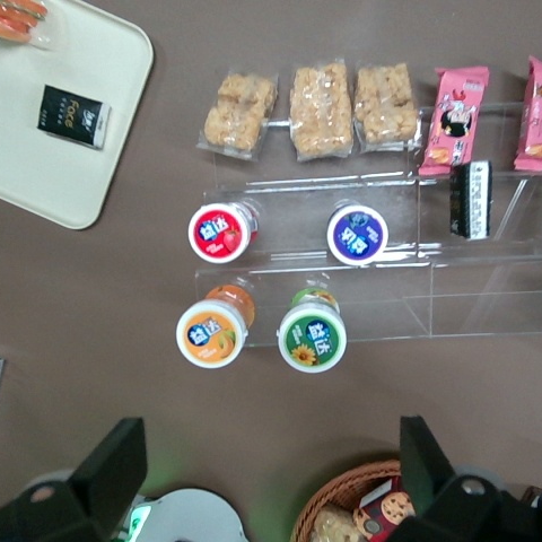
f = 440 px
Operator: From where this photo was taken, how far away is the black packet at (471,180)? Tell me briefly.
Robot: The depth of the black packet at (471,180) is 16 inches.
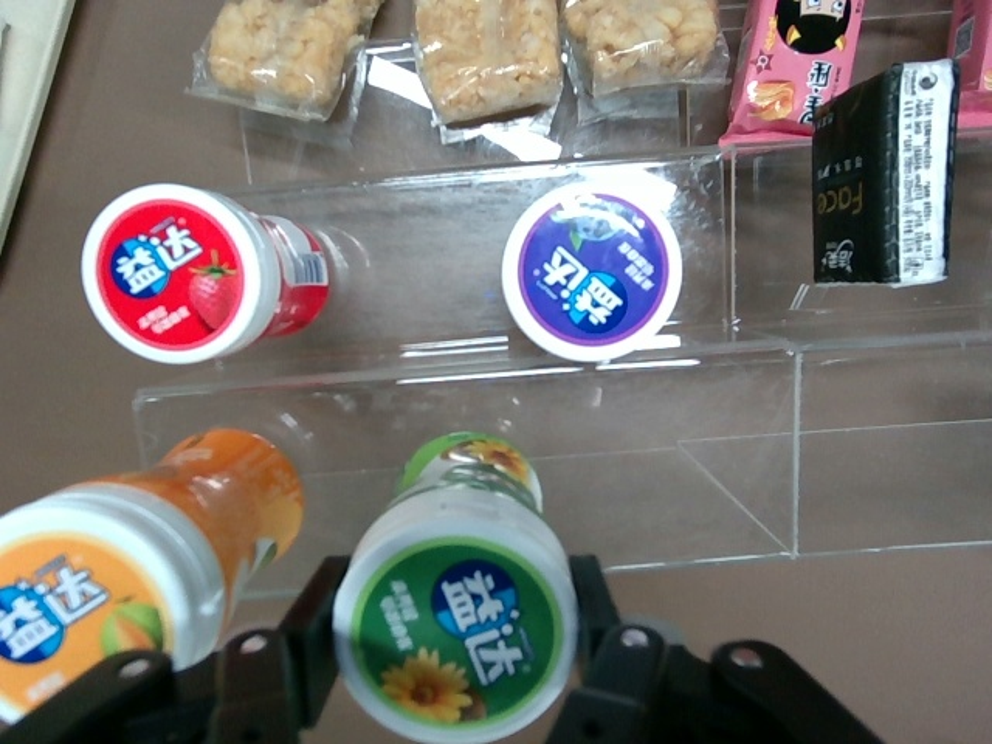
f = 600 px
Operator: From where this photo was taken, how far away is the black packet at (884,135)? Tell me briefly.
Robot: The depth of the black packet at (884,135) is 8 inches.
